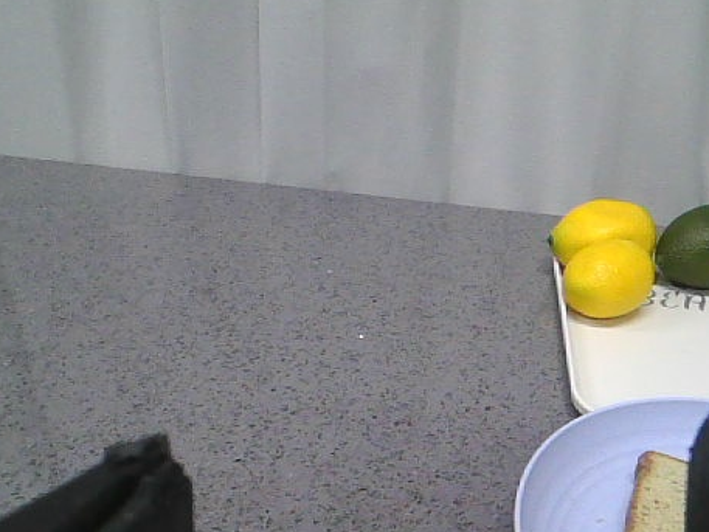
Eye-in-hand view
In this photo, which way must the lemon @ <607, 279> travel vertically to reach the plate @ <576, 484>: up or down?
Answer:
Down.
Fingers open to 3.7 in. Is the lemon too wide for them? True or false?
Answer:
False.
Which way sideways should the plate @ <576, 484> move so that it sits halfway across the photo horizontally?
Answer:
Left.
